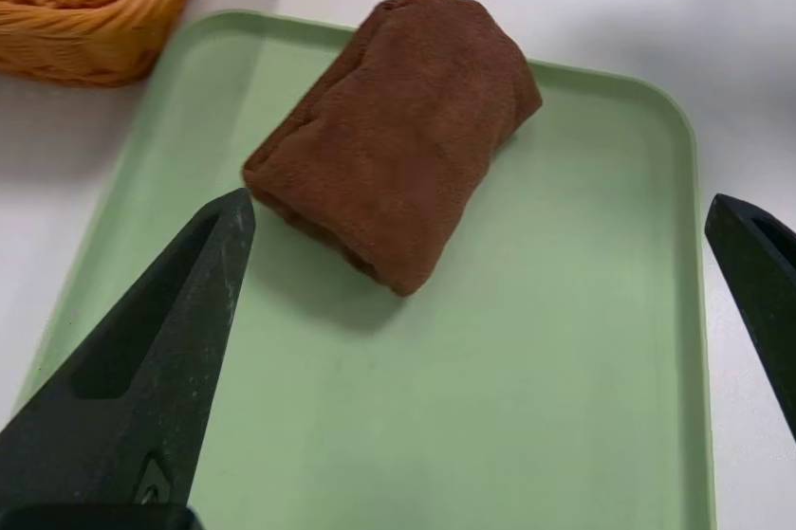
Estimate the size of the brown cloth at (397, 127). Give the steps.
Real size ≈ 12.3 cm
Opposite edges: (323, 241), (479, 4)
Size in pixels = √((479 - 323)² + (241 - 4)²) = 284 px
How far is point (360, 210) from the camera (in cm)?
22.5
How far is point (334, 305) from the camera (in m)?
0.264
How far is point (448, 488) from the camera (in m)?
0.238
